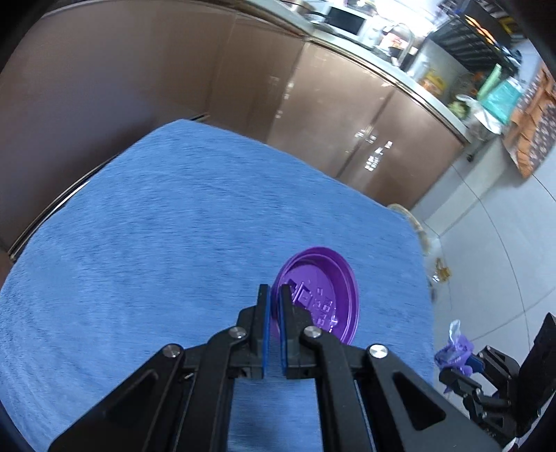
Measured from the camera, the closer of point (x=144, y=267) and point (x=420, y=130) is point (x=144, y=267).
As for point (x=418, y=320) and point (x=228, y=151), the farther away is point (x=228, y=151).
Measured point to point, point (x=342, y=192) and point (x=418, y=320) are 26.5 centimeters apart.
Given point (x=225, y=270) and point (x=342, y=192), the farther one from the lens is point (x=342, y=192).
